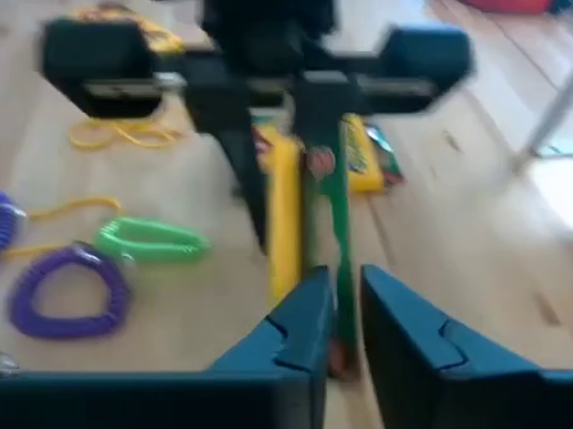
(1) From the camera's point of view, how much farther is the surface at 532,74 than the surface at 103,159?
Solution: 11.2 centimetres
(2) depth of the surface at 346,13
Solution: 44.4 centimetres
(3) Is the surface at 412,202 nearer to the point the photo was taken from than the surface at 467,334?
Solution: nope
